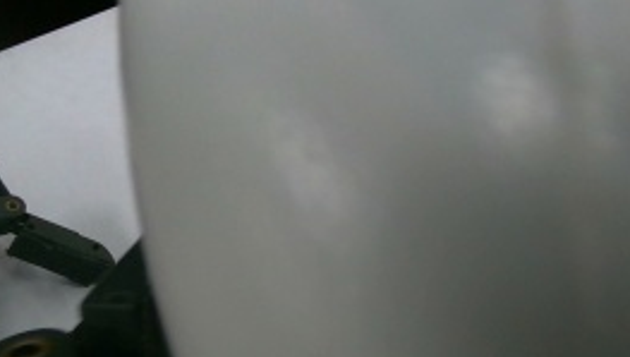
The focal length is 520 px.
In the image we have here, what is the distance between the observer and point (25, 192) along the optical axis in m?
0.283

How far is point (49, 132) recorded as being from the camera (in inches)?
12.25

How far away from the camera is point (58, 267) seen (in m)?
0.231

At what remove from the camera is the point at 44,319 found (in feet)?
0.773

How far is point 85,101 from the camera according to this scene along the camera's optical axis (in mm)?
327

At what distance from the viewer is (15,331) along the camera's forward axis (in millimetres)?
232

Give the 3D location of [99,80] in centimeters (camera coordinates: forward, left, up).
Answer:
(34.0, 13.6, 6.2)

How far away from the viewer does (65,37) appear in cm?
37.0

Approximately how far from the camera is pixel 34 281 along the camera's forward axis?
9.76 inches

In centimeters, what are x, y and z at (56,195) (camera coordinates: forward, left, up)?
(28.1, 13.6, -0.9)

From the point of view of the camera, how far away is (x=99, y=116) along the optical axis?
318 mm
